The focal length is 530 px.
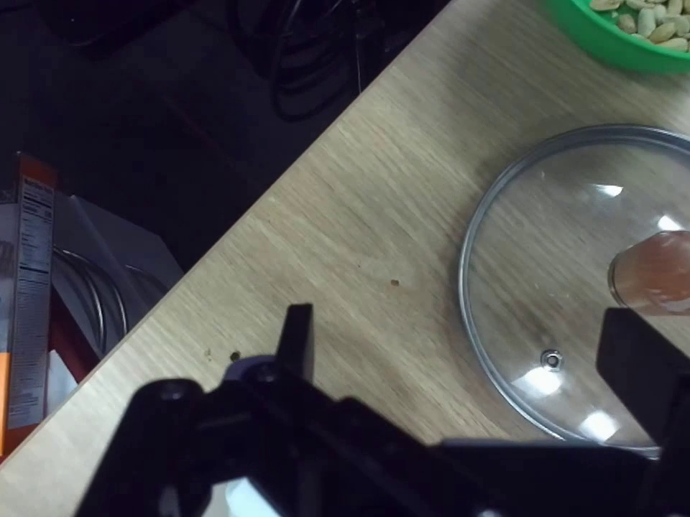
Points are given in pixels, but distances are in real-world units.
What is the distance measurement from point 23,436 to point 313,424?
17.50 inches

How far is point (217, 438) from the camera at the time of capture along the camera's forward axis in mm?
112

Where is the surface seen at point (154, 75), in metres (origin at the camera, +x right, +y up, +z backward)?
(-0.409, 0.397, -1.155)

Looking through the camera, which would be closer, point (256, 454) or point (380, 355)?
point (256, 454)

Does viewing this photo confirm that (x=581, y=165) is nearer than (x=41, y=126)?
Yes

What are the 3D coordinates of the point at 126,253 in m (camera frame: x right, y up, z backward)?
(-0.303, 0.006, -0.743)

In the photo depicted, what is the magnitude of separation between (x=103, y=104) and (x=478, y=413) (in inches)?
44.95

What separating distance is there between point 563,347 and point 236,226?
180 mm

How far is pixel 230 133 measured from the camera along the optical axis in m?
1.117

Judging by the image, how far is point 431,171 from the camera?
28.2cm

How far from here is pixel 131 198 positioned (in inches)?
43.64

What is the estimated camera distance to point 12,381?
42.8cm

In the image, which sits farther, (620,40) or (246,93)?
(246,93)

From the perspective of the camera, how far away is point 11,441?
42.4 centimetres

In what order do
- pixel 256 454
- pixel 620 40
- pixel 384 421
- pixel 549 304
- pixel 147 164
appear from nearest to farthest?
pixel 384 421
pixel 256 454
pixel 620 40
pixel 549 304
pixel 147 164

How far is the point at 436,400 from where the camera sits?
0.866ft

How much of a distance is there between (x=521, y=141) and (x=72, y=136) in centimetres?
111.5

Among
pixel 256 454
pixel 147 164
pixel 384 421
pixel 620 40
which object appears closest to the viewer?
pixel 384 421

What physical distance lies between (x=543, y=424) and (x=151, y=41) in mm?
1191

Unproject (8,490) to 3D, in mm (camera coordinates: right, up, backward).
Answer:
(-170, -117, -272)

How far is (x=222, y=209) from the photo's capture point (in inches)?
42.91

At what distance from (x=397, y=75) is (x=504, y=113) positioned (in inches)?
2.47

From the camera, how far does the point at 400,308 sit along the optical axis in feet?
0.891
